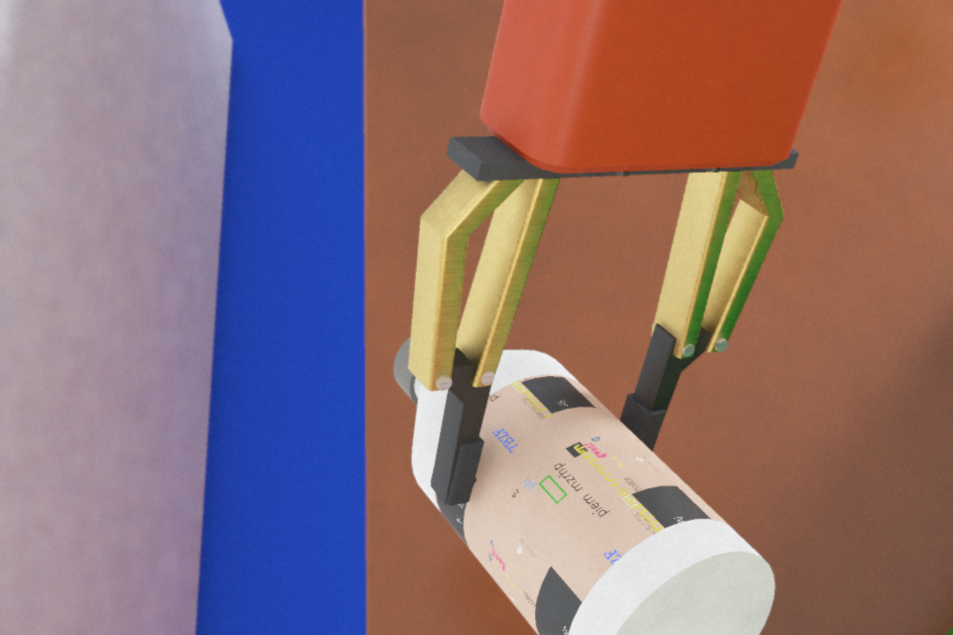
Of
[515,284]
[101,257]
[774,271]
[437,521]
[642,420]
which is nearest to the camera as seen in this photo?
[515,284]

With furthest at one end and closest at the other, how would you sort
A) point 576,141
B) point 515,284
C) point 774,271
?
point 774,271 > point 515,284 > point 576,141

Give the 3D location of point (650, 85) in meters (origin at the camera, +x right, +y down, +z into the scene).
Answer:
(0.046, -0.061, 0.340)

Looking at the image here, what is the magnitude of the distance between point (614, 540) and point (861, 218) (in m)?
0.337

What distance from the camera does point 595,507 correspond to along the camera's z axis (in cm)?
37.9

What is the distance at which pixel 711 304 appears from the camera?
0.432 m

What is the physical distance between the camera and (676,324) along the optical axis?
423 millimetres

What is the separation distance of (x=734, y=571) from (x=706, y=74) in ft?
0.462

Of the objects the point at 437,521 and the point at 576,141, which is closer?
the point at 576,141

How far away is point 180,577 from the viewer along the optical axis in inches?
50.54

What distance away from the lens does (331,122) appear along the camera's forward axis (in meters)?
1.645

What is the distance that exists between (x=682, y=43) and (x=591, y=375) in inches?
11.54

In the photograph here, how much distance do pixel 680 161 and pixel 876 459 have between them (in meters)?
0.277

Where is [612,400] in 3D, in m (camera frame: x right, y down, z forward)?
(0.063, 0.039, 0.607)

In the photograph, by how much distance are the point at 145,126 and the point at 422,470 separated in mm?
928

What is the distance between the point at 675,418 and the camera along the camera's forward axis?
1.969 feet

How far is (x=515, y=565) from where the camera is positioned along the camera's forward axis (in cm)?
39.1

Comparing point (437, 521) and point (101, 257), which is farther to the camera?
point (101, 257)

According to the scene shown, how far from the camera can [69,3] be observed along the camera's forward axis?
3.535ft

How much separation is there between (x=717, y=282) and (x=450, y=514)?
0.384 ft

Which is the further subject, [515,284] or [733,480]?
[733,480]

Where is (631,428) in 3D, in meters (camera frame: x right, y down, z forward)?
(0.053, 0.038, 0.443)

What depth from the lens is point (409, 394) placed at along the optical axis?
477mm
